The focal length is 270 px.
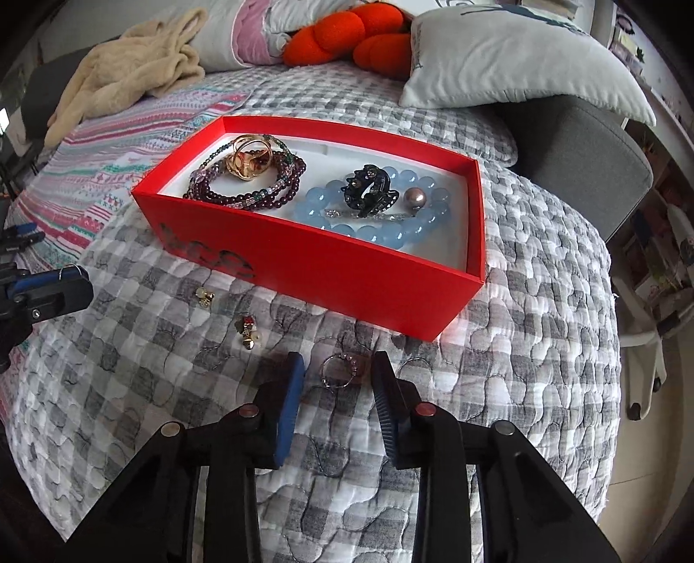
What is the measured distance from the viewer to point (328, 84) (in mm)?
382

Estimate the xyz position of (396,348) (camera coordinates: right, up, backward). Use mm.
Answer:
(28, -28, -129)

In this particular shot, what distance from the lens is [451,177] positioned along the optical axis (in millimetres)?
135

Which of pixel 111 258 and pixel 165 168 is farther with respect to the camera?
pixel 111 258

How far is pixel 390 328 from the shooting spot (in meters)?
0.134

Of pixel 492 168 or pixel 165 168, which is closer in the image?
pixel 165 168

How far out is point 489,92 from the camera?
239mm

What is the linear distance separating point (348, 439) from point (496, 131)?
1.501 ft

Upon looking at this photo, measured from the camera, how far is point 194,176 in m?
0.130

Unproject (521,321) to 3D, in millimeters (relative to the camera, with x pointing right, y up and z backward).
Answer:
(116, -19, -141)

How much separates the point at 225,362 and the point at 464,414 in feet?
0.403

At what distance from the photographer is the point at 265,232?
0.333 feet

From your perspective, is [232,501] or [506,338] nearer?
[232,501]

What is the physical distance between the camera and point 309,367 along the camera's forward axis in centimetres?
12.4

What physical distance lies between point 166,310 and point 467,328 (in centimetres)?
17.5

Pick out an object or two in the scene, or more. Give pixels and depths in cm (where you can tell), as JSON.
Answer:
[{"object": "grey chair", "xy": [577, 151]}, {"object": "silver ring", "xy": [341, 372]}, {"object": "blue bead bracelet", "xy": [371, 230]}, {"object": "black clip", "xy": [369, 195], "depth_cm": 11.3}]

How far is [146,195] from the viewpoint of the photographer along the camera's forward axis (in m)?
0.108

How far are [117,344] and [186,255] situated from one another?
0.074 metres
